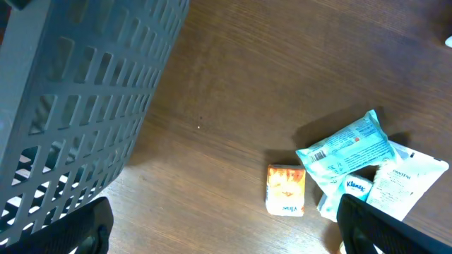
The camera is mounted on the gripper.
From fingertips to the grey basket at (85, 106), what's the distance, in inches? Estimated at 6.5 inches.
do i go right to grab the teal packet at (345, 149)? yep
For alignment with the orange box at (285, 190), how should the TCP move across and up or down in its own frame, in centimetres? Aligning the claw with the orange box at (285, 190) in the gripper's own frame takes 8.8 centimetres right and 16.4 centimetres down.
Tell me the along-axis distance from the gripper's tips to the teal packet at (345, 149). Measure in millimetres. 205 millimetres from the fingertips.
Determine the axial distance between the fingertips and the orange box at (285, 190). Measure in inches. Something like 7.8 inches.
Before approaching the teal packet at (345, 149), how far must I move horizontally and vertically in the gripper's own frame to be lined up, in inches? The alignment correction needed for the teal packet at (345, 149) in the gripper's frame is 6.6 inches right and 3.8 inches down.
